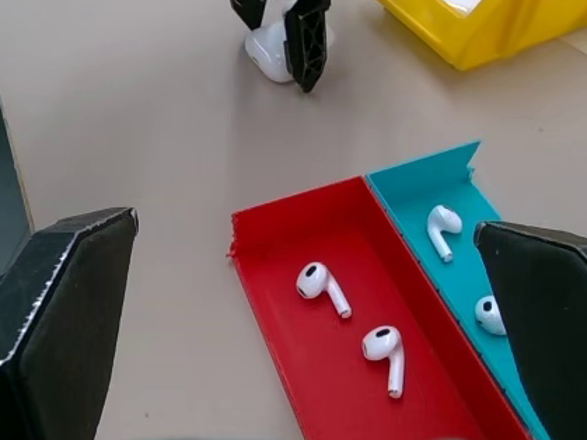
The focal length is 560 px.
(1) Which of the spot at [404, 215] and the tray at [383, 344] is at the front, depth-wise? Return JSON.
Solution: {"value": "tray at [383, 344]"}
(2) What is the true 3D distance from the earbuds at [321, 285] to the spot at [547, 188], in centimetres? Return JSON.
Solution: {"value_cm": 14.6}
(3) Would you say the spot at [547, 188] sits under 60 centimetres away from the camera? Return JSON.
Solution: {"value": true}
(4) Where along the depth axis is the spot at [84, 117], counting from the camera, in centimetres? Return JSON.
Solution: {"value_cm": 34.5}
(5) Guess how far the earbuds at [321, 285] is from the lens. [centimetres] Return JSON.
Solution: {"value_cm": 26.6}
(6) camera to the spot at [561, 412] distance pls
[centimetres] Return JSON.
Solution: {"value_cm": 7.9}
